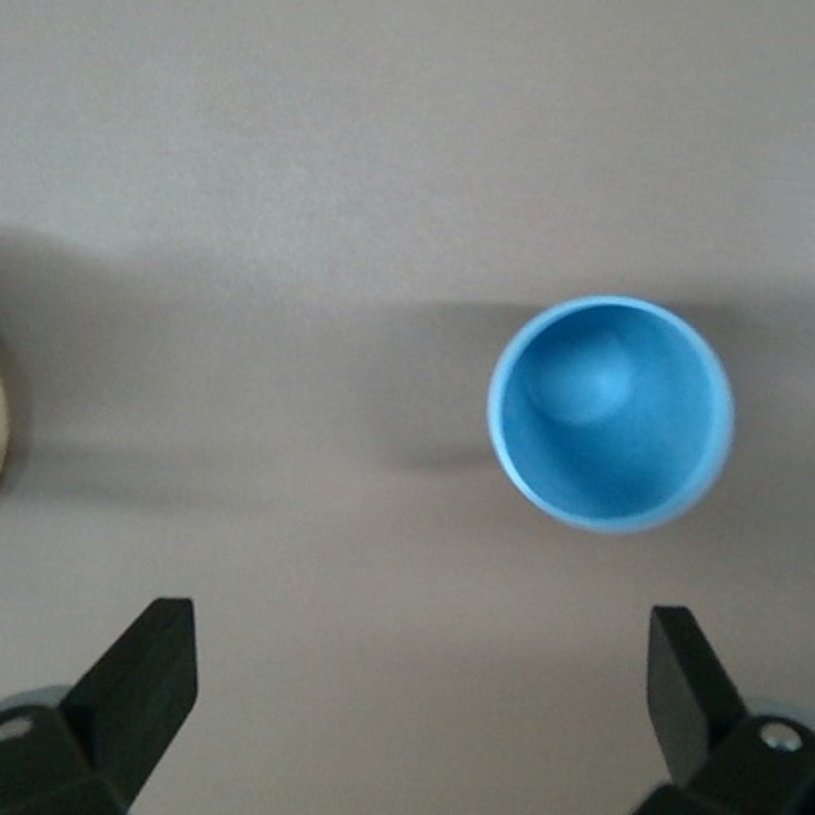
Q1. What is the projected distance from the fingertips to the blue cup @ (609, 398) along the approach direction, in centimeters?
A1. 19.5

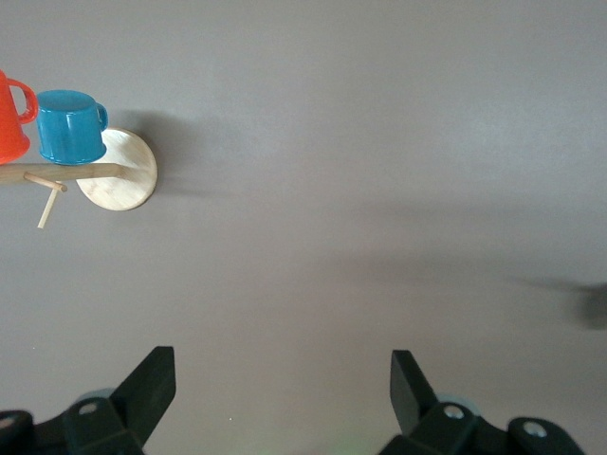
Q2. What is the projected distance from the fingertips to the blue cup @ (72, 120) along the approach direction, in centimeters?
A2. 28.1

